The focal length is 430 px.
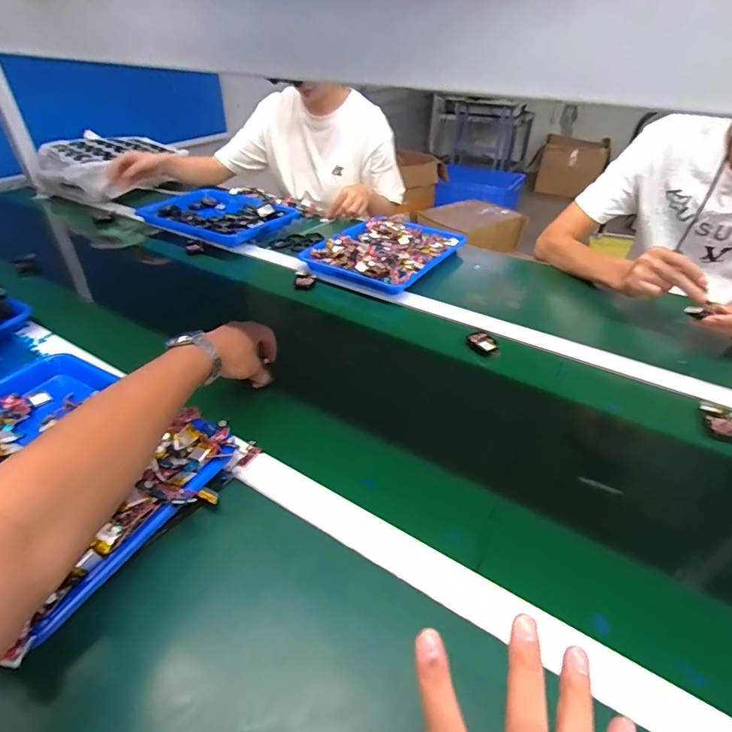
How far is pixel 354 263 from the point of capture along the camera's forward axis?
0.81 meters

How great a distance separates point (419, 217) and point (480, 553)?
228.3cm

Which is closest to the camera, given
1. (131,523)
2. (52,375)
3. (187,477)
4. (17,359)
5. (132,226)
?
(131,523)

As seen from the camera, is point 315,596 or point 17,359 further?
point 17,359

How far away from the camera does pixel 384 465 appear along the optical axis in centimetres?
49.1

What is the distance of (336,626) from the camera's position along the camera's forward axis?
0.35 m

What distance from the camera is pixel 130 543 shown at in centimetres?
37.0

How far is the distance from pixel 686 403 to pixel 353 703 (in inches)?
21.20

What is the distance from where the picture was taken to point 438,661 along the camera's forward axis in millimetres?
227

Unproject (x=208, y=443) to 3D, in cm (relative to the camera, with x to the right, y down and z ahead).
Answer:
(-16.9, 8.2, 45.5)

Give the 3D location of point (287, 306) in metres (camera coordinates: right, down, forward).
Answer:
(-0.206, -0.156, 1.124)

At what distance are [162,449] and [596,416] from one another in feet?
2.92

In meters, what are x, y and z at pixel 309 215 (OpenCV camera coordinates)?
(-0.143, -0.382, 1.093)

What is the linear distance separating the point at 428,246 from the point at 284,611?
76.8cm

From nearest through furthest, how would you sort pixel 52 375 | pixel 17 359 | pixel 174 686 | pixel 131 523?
pixel 174 686
pixel 131 523
pixel 52 375
pixel 17 359

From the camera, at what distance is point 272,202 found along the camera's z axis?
3.537 ft

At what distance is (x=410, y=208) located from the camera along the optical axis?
2476 mm

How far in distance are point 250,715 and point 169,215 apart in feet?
3.31

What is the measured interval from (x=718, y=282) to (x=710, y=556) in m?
0.52

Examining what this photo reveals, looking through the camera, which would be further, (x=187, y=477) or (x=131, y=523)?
(x=187, y=477)

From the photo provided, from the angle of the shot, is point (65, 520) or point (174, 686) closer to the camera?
point (65, 520)

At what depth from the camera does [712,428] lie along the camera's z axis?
53.1 cm

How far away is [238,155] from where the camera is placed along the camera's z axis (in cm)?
122.6
